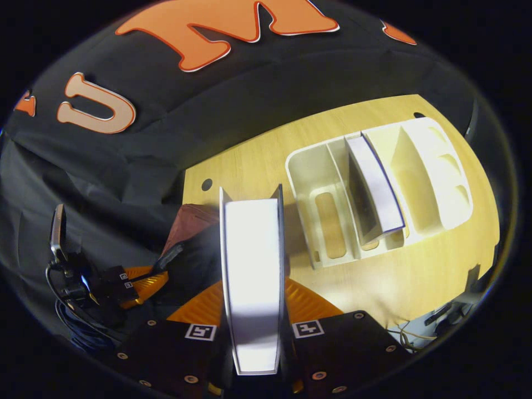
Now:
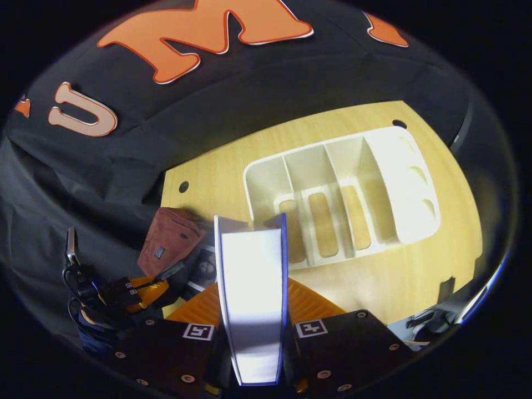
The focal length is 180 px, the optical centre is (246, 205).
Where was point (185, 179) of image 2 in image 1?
[207, 176]
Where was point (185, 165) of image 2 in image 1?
[206, 162]
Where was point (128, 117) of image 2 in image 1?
[148, 110]
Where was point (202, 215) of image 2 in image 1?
hidden
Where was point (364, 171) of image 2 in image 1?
[398, 160]
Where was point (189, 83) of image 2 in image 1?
[217, 72]
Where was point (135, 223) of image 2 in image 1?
[154, 225]
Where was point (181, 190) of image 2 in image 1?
[203, 187]
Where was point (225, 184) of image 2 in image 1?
[254, 179]
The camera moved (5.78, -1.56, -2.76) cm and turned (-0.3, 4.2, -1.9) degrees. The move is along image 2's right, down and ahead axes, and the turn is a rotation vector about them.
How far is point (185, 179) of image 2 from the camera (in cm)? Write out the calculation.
In image 1: (207, 176)
Lens distortion: small
Without the rotation = (207, 176) rotated by (0.3, -4.2, 1.9) degrees = (194, 173)
Shift in x = 194 - 185 = 9 px, too small to triangulate
Depth by eye: about 72.0 cm
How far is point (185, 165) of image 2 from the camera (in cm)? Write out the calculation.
In image 1: (206, 162)
Lens distortion: too large to triangulate
Depth by eye: about 75.6 cm
